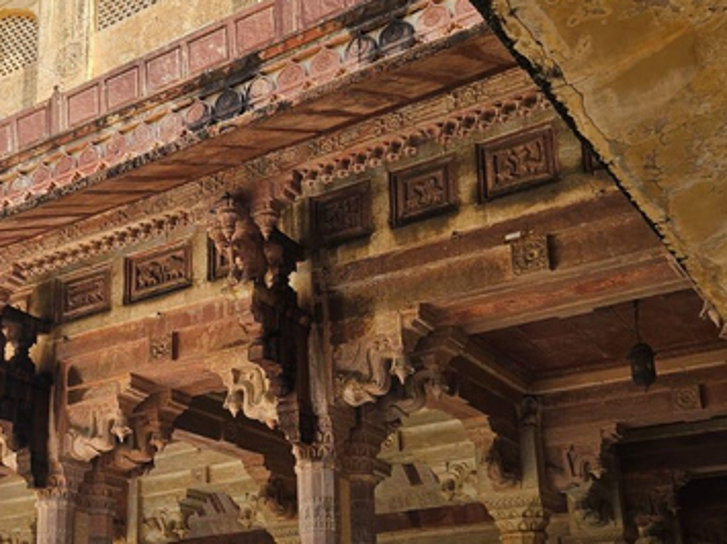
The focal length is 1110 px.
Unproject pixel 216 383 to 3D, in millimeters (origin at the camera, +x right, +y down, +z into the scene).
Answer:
(-1136, 859, 8448)

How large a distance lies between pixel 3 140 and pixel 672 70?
619 centimetres

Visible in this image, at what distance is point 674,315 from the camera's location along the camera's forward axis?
366 inches

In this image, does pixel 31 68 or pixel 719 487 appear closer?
pixel 31 68

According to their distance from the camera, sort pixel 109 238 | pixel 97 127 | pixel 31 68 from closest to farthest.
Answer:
pixel 97 127 → pixel 109 238 → pixel 31 68

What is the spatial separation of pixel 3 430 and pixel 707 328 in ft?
19.2

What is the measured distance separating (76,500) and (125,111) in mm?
3556

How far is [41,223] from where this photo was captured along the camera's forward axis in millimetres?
7673

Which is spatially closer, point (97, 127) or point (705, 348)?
point (97, 127)

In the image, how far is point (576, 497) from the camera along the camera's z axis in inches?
461

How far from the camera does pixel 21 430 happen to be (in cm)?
857

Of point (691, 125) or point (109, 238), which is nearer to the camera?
point (691, 125)

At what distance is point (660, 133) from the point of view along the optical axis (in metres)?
2.92

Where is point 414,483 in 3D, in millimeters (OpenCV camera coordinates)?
(668, 2794, 14586)

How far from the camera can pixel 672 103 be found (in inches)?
111

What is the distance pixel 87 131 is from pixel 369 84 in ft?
6.70

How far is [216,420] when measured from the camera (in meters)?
10.1

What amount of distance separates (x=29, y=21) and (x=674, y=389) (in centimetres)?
676

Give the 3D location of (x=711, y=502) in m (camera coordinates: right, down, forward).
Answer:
(4.15, 2.77, 13.57)

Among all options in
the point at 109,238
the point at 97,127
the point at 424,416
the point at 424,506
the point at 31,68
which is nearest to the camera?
the point at 97,127

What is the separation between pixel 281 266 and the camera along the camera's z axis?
7.64 meters

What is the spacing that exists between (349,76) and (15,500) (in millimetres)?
10835

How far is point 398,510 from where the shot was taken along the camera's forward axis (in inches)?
587
